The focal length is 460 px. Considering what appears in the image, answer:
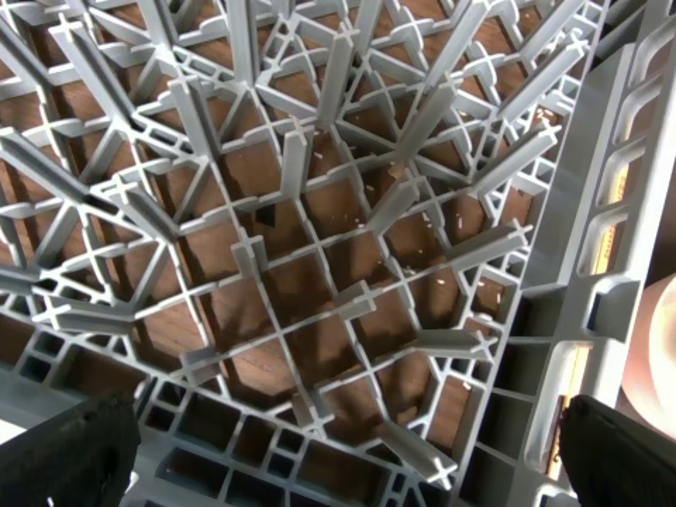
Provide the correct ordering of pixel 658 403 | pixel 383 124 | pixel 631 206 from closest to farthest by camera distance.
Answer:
pixel 631 206
pixel 658 403
pixel 383 124

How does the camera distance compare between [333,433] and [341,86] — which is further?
[333,433]

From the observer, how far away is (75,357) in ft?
0.828

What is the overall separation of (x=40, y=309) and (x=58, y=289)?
16 mm

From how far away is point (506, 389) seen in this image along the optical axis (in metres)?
0.271

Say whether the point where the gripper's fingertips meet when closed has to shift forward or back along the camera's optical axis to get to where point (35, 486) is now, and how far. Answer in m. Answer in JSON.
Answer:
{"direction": "back", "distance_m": 0.026}

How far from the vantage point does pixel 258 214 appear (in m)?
0.279

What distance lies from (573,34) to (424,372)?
10.25 inches

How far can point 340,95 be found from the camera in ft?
0.811

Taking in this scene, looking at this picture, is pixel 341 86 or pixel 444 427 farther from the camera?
pixel 444 427

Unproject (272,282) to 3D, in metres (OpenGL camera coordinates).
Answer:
(-0.039, -0.017, -0.274)

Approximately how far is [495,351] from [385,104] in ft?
0.551

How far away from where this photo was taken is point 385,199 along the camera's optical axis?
0.230 m

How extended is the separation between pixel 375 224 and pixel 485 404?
12.6 centimetres

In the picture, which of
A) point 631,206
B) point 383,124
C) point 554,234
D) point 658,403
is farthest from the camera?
point 383,124

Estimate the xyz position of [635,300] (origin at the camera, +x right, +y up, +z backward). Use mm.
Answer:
(128, -20, -192)

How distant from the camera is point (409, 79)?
300 millimetres

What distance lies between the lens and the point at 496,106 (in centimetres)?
30.1

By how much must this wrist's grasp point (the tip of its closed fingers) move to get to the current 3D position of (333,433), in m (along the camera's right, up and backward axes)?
(-0.004, -0.070, -0.169)

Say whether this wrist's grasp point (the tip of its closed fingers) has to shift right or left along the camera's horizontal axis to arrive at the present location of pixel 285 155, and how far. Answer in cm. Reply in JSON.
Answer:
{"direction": "left", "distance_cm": 2.6}

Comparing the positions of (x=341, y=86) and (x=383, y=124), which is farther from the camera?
(x=383, y=124)

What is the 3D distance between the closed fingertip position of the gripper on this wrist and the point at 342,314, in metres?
0.160

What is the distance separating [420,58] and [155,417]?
0.895 ft

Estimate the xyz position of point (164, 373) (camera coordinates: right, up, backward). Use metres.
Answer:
(-0.094, -0.065, -0.248)

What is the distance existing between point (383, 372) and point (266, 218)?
116 mm

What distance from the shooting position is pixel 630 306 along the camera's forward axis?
19.3cm

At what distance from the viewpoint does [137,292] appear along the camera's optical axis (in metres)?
0.257
